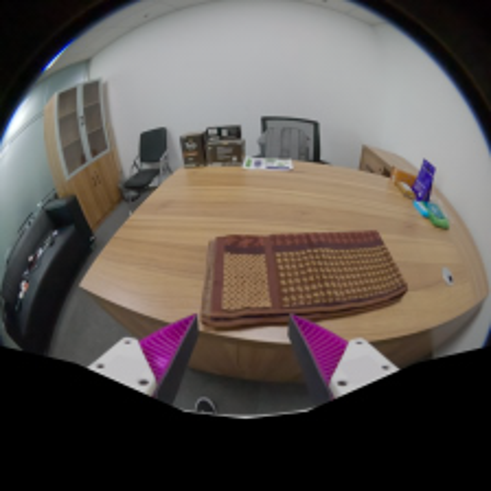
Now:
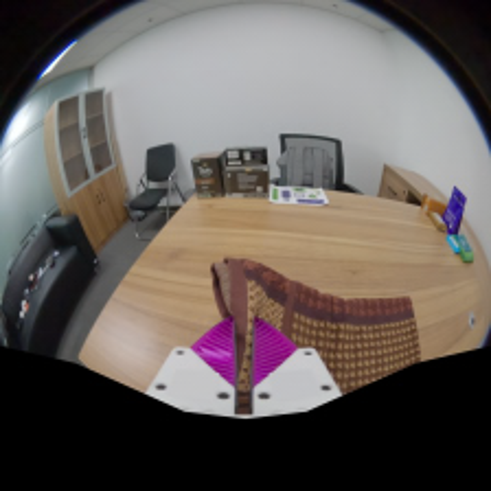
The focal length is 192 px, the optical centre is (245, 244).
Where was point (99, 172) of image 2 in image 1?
[95, 156]
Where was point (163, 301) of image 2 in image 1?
[153, 233]
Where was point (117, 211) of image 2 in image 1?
[111, 192]
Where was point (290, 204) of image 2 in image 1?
[260, 170]
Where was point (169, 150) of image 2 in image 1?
[161, 133]
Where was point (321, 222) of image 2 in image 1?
[282, 181]
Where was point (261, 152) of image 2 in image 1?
[236, 129]
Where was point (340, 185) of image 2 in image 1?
[317, 161]
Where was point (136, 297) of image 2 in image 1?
[133, 233]
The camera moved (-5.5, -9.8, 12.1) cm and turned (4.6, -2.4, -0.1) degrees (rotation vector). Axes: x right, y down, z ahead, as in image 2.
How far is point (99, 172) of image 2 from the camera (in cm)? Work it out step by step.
Same point in image 1: (95, 156)
Lens distortion: too large to triangulate
Depth by eye ≈ 154.3 cm
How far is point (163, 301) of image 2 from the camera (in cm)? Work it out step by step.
Same point in image 1: (153, 233)
Lens distortion: too large to triangulate
Depth by eye ≈ 32.1 cm
